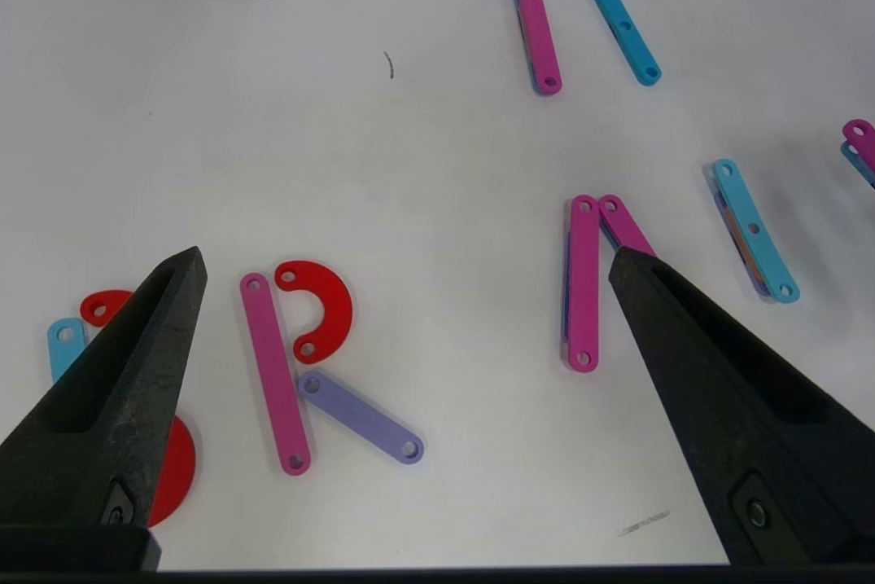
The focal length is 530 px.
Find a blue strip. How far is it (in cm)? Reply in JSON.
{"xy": [784, 292], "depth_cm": 37.9}
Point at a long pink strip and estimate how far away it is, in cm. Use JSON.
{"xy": [584, 204], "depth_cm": 38.6}
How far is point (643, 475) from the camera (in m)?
0.332
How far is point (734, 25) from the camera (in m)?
0.474
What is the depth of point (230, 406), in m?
0.321
